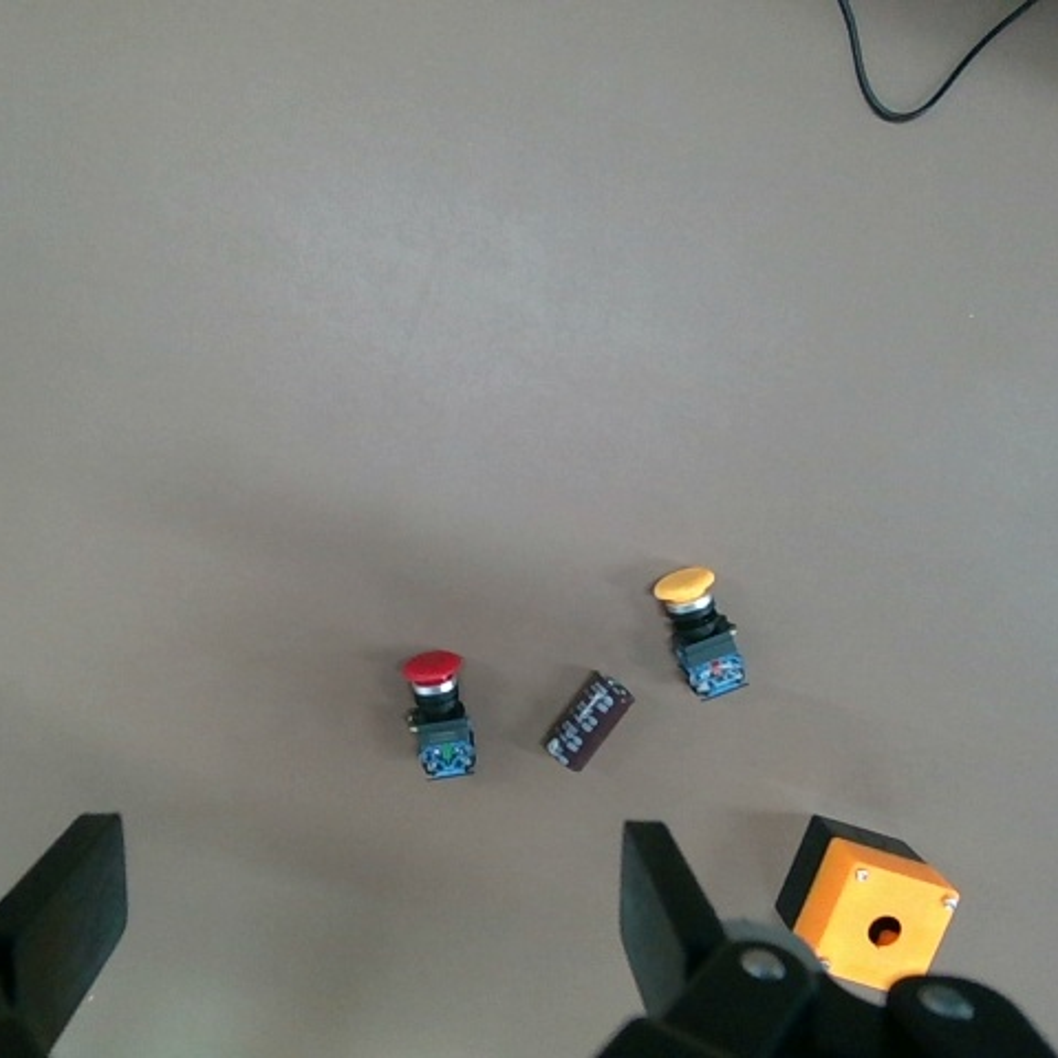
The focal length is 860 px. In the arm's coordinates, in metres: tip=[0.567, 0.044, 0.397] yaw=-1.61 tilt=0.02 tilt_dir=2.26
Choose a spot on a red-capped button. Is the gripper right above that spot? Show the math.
Red-capped button: at (435, 666)
Going straight down, the gripper lands at: (425, 544)
Offset right in the image ≈ 0.006 m
Offset up in the image ≈ -0.076 m
Image right, in the arm's axes = (cos(yaw), sin(yaw)) = (cos(-1.61), sin(-1.61)) = (-0.039, -0.999)
Image up, in the arm's axes = (-sin(yaw), cos(yaw)) = (0.999, -0.039)
Move = offset right × image right + offset up × image up = 0.006 × (-0.039, -0.999) + (-0.076) × (0.999, -0.039) = (-0.076, -0.003) m
New position = tip + move = (0.567, 0.044) + (-0.076, -0.003) = (0.491, 0.041) m
Distance to move = √((-0.076)² + (-0.003)²) = 0.076 m
Lined up (within 0.02 m)? 0.076 ≥ 0.02, so no
